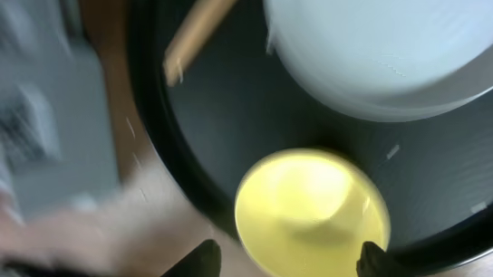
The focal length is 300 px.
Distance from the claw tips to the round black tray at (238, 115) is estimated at 19.2 cm.
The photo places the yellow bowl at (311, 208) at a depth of 27.0 cm.
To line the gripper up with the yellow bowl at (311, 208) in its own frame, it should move 2.1 cm right and 9.2 cm down.
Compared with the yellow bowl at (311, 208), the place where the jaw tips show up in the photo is lower.
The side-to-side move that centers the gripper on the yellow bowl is 2.1 cm right.
